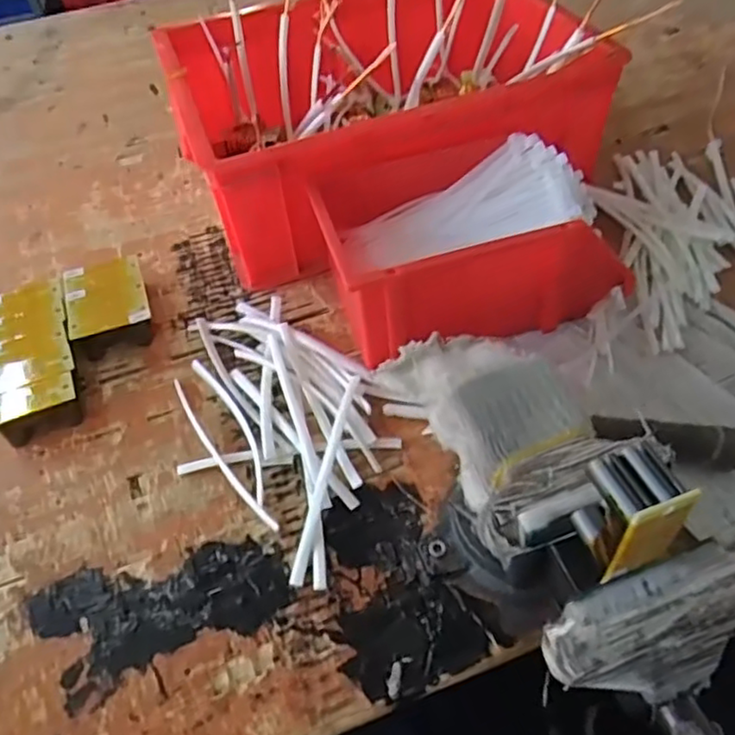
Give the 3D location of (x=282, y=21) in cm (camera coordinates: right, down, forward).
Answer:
(-9.0, -36.6, 70.0)

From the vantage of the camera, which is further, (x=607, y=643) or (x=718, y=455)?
(x=718, y=455)

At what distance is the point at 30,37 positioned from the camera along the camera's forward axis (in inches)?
45.81

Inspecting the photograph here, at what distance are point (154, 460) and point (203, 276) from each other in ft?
0.75

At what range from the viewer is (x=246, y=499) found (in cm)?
49.1

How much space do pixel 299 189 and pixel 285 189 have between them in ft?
0.04

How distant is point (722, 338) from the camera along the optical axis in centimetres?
58.2

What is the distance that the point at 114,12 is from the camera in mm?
1212

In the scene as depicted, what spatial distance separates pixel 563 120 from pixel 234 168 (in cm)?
32.5

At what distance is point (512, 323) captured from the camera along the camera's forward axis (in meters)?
0.59

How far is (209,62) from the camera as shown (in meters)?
0.74

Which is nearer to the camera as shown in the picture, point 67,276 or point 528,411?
point 528,411

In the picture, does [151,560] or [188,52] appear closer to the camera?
[151,560]

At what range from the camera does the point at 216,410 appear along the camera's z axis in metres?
0.56

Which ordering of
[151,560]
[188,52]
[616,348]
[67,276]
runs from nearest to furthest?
[151,560] → [616,348] → [67,276] → [188,52]

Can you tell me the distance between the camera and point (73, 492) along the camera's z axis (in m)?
0.52

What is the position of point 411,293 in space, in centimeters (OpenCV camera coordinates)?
(3.3, -5.6, 50.5)

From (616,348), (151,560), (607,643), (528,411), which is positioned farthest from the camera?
(616,348)

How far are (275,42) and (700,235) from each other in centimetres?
48.7

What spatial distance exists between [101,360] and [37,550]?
18.9cm

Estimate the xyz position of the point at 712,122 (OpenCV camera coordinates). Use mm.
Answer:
(441, -313, 847)

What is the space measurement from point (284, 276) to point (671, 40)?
782 millimetres

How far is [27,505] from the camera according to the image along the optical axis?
508mm
